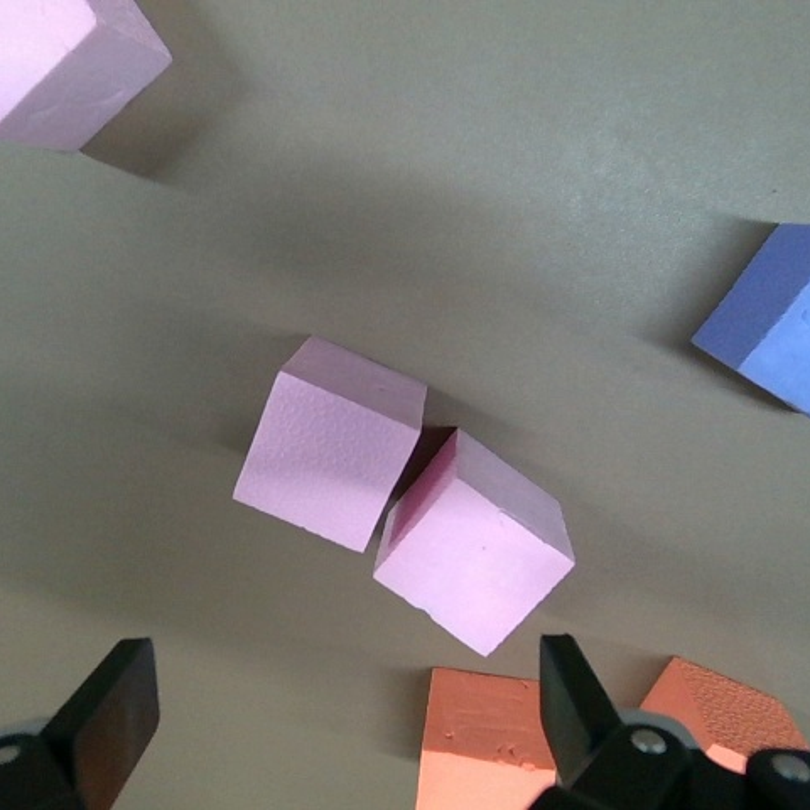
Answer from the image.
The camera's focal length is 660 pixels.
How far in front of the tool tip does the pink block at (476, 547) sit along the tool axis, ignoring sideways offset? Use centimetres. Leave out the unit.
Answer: 9.9
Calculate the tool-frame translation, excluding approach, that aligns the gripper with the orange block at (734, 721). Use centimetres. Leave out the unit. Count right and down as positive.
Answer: [17.2, 10.1]
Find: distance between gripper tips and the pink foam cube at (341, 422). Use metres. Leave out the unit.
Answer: 0.103
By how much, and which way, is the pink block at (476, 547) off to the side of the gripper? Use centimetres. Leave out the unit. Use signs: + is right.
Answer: 4.6
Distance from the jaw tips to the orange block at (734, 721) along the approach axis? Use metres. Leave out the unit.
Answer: 0.124
